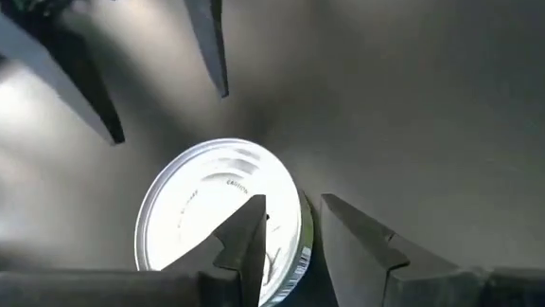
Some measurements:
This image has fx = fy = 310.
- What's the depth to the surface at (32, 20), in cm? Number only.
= 13.3
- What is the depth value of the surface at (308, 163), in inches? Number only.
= 6.7
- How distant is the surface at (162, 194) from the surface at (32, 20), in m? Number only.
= 0.095
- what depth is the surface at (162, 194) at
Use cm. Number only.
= 14.7
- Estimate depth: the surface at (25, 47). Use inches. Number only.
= 5.2
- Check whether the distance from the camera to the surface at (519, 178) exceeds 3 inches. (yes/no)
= yes
